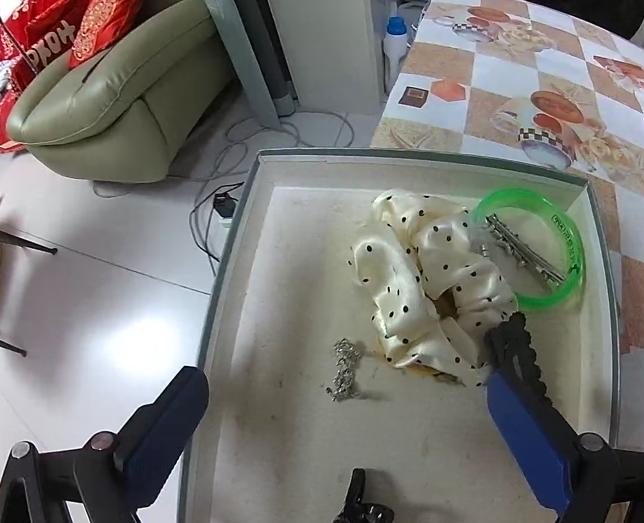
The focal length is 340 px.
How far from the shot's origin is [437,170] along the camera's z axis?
0.186 m

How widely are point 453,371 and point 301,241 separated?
0.383 ft

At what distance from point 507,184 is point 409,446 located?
0.527 ft

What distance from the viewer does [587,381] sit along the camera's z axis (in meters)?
0.135

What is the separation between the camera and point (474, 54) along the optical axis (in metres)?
0.262

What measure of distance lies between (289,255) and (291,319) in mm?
40

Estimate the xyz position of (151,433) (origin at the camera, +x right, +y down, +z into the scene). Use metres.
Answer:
(-0.046, 0.044, 0.072)

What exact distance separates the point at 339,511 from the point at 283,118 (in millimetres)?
1115

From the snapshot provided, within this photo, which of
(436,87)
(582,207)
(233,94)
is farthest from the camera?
(233,94)

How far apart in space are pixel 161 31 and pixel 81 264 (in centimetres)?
86.0

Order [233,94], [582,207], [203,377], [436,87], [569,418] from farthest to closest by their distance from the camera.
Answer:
[233,94]
[436,87]
[582,207]
[569,418]
[203,377]

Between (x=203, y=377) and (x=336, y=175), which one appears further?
(x=336, y=175)

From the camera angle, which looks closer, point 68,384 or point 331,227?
point 331,227

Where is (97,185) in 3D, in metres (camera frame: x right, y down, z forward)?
(-0.952, -0.326, 1.164)

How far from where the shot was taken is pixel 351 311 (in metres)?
0.182

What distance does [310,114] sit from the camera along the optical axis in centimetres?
104.8

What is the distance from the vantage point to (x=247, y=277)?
200mm

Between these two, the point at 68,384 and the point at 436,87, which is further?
the point at 68,384

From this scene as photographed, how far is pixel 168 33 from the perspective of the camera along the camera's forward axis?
1.908ft

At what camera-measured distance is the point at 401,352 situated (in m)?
0.141

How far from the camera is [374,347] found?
17.1 centimetres

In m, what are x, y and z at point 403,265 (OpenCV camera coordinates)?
(0.032, 0.002, 0.130)

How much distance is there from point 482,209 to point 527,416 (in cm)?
13.6
